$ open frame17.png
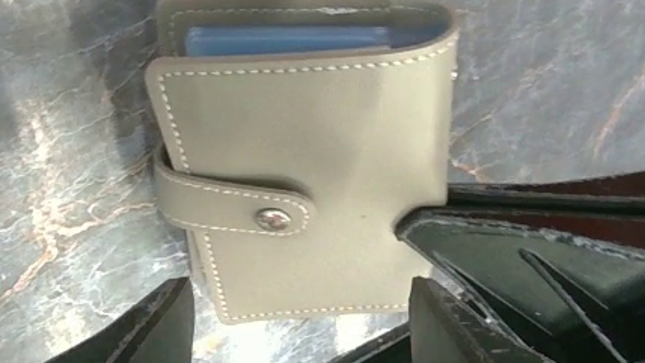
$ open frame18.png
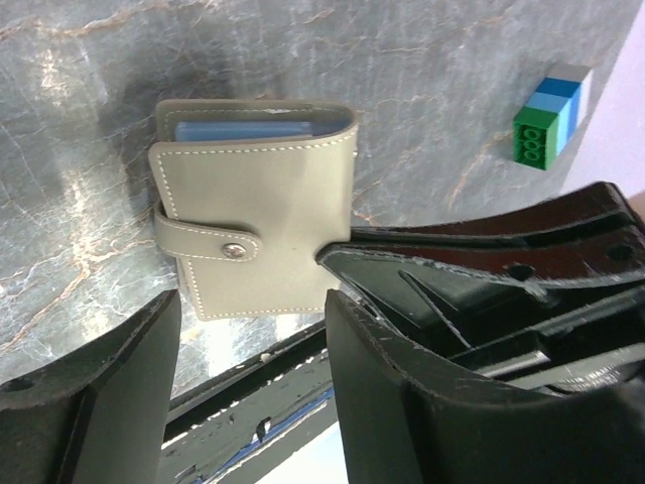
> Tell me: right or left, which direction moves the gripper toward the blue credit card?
left
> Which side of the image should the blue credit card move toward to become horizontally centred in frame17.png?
right
